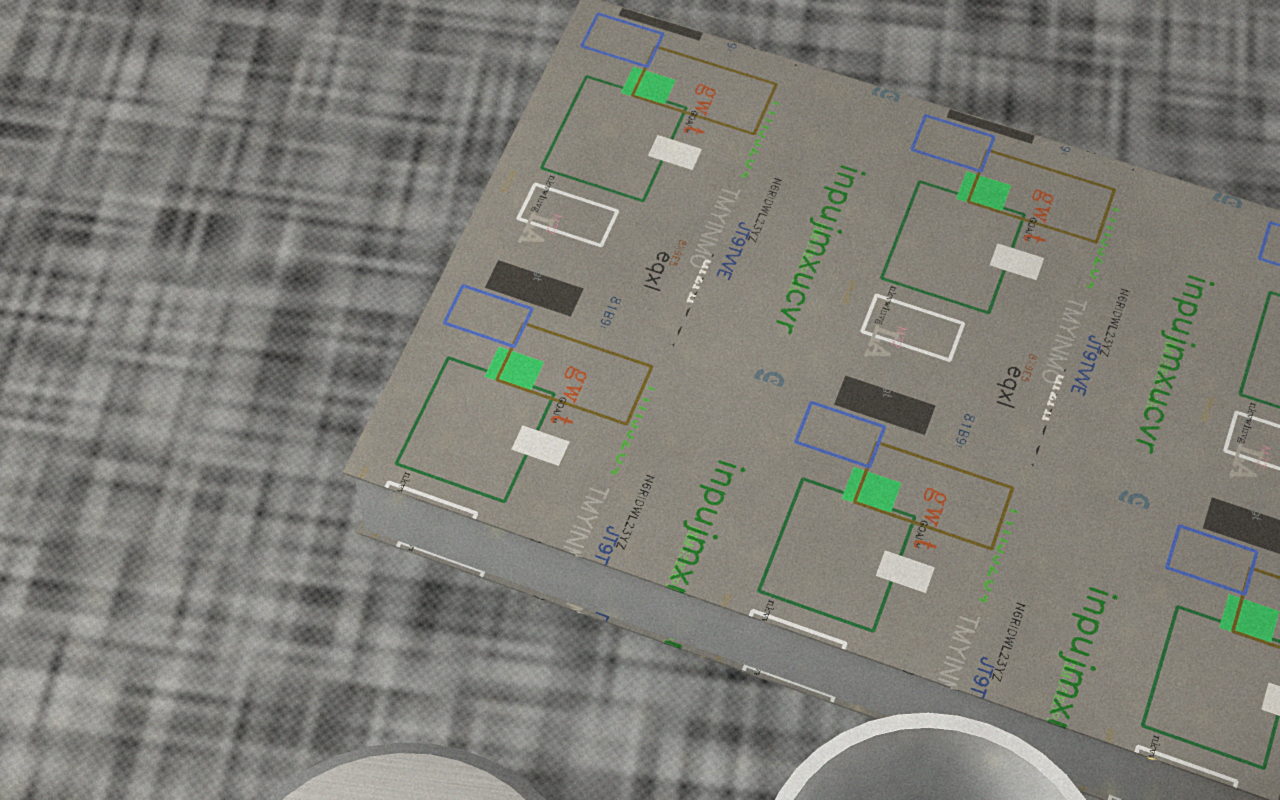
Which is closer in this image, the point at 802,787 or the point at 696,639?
the point at 802,787

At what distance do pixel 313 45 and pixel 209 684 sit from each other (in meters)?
0.193

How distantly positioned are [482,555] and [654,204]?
0.326 ft

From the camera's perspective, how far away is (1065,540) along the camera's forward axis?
540 millimetres

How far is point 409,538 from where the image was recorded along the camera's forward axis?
0.570m

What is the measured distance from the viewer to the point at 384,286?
61.1 cm

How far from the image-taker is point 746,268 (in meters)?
0.575

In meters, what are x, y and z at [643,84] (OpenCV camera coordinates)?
(0.001, -0.082, 0.603)

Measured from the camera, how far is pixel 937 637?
527mm

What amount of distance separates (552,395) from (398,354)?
0.062 metres

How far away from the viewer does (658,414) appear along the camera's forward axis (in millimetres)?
555

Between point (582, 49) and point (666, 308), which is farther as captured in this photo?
point (582, 49)

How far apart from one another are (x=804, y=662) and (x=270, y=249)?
0.610ft

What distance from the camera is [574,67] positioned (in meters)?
0.605

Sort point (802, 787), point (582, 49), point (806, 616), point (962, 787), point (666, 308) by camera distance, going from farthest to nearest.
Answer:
point (582, 49)
point (666, 308)
point (806, 616)
point (962, 787)
point (802, 787)

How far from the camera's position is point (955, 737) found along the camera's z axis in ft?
1.431

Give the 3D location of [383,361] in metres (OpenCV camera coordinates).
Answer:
(-0.067, -0.010, 0.600)

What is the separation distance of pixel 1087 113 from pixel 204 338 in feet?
0.817

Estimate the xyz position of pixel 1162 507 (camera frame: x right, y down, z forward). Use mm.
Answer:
(123, 25, 544)

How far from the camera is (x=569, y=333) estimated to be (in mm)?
566

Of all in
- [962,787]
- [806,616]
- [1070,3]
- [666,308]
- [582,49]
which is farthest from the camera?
[1070,3]

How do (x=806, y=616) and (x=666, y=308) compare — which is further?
(x=666, y=308)

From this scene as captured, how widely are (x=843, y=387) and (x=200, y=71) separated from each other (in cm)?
21.2
